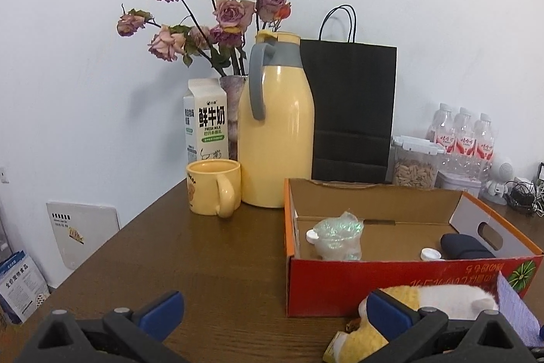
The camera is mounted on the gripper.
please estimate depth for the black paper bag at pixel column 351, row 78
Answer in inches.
20.6 inches
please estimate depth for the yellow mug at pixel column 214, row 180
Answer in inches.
17.6 inches
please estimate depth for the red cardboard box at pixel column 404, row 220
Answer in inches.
18.3 inches
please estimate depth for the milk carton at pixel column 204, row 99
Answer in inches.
20.4 inches
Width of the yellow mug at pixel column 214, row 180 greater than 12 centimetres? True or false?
false
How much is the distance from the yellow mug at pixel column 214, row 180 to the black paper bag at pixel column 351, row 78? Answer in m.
0.350 metres
